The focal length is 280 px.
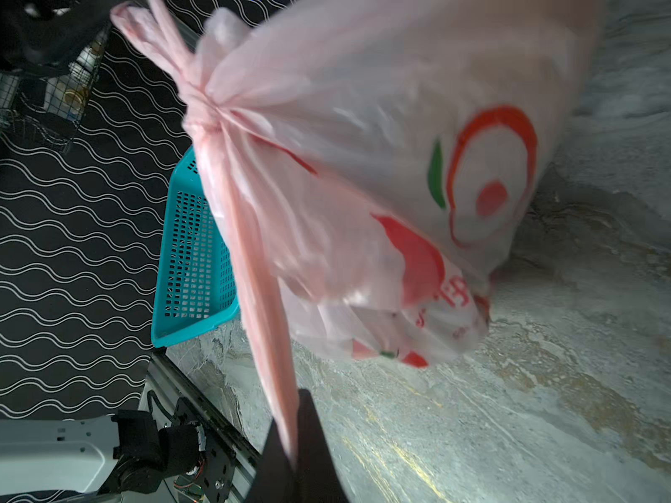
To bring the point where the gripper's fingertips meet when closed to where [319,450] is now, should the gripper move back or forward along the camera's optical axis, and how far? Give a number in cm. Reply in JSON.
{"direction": "back", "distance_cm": 2.7}

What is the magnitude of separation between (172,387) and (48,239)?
1.213ft

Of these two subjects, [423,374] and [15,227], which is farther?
[15,227]

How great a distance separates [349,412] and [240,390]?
0.676ft

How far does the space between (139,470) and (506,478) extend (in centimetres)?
41.8

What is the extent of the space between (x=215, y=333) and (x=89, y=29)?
444 millimetres

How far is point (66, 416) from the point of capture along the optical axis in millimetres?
525

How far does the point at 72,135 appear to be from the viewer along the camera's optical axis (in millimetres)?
491

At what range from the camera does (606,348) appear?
21.8 cm

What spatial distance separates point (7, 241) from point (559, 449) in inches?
31.23

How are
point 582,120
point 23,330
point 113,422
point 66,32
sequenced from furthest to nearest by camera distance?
point 23,330
point 113,422
point 582,120
point 66,32

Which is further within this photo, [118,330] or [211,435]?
[118,330]

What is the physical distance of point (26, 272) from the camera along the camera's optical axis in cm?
46.0

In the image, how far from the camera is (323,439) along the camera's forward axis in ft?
0.235

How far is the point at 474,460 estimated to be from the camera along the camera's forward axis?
9.60 inches

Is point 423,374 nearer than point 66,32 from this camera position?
No

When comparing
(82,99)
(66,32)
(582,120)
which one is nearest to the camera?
(66,32)

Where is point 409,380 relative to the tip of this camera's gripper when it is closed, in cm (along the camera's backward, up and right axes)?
(-19.0, -6.7, 8.1)

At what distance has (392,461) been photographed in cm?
27.7

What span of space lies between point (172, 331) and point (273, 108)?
0.487 meters

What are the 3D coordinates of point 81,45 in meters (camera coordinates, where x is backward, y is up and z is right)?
(-0.175, 0.137, -0.180)

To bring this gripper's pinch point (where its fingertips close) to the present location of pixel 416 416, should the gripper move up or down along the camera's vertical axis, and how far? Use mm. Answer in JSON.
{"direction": "down", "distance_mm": 93}

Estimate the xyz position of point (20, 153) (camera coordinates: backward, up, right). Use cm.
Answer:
(-43.8, 16.8, -57.5)

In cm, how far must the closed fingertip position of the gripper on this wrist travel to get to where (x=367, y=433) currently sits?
24.0

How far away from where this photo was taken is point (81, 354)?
537 mm

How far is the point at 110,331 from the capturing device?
1.886 ft

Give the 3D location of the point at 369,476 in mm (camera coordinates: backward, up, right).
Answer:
(-286, -206, 31)
